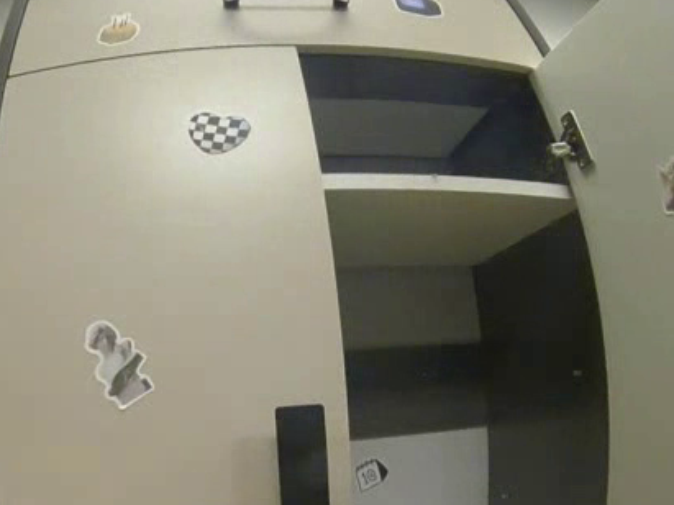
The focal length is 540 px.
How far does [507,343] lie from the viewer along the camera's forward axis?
588mm

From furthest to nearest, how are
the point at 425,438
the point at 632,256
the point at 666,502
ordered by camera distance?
the point at 425,438 → the point at 632,256 → the point at 666,502

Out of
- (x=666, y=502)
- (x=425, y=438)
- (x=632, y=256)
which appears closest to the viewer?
(x=666, y=502)

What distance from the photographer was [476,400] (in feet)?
2.068

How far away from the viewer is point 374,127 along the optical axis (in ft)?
1.983

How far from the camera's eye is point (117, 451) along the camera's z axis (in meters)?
0.289

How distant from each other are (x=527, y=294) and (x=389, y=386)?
207mm

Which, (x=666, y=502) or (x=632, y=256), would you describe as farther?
(x=632, y=256)

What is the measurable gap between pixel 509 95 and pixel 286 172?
0.972 ft

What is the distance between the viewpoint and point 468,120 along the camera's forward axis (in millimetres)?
597

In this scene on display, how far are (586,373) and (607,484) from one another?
112mm

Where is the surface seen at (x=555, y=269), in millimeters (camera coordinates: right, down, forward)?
(214, 7, 489)

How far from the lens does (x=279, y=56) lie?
1.392 ft

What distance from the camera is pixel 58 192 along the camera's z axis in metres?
0.341

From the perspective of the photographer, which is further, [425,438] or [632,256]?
[425,438]

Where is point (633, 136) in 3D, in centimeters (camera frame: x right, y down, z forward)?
(22.7, -11.5, 35.0)

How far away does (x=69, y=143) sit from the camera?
14.08 inches

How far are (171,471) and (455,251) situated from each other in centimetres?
42.4

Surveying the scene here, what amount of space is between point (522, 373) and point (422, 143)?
33.3cm

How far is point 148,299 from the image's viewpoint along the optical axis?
32.8 centimetres

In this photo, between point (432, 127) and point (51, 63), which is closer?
point (51, 63)

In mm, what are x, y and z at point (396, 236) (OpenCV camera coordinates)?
(59, -19, 526)

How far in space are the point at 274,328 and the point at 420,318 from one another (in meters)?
0.341
